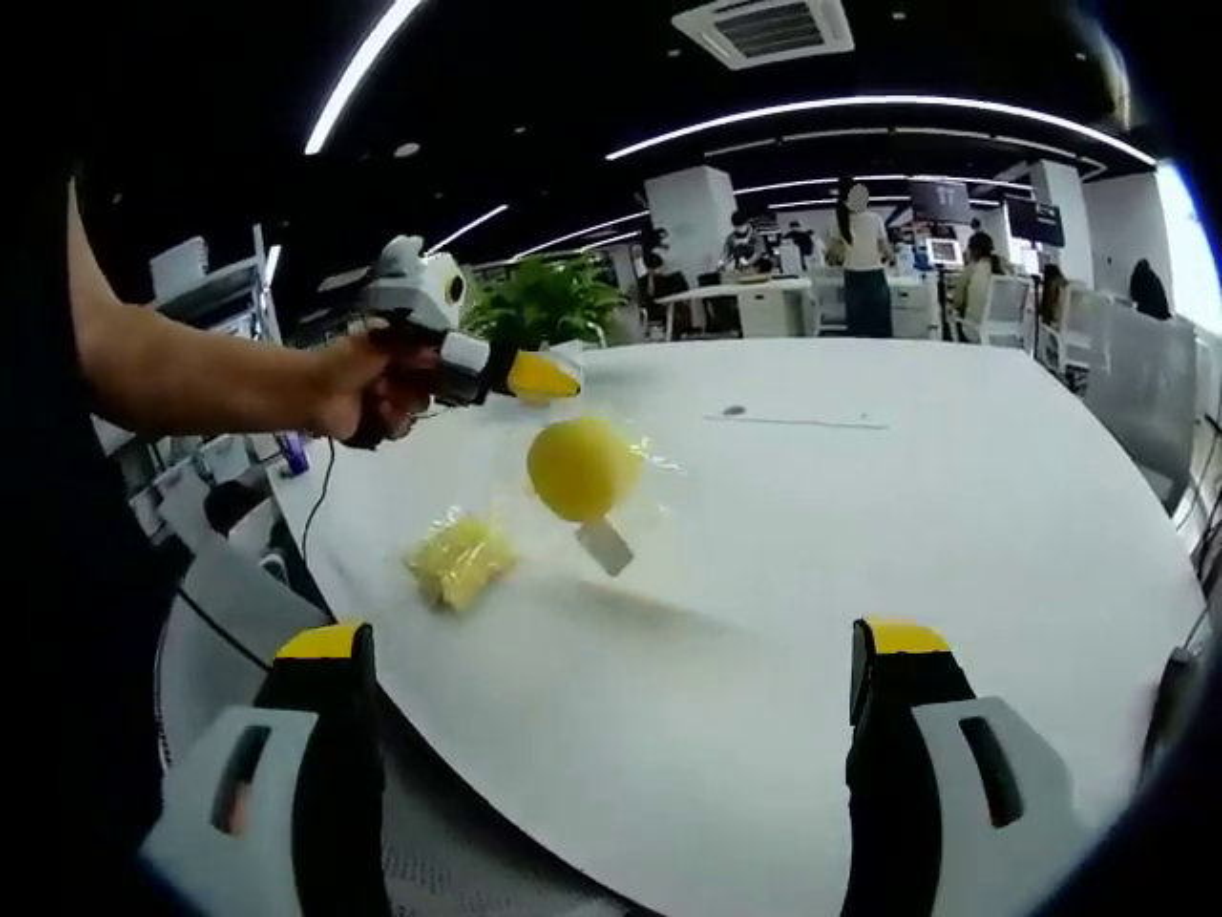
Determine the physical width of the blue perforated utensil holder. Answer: Not in frame.
Any idea how wide the round yellow silicone ball is? Answer: 0.07 metres.
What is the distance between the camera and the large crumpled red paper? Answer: No large crumpled red paper visible.
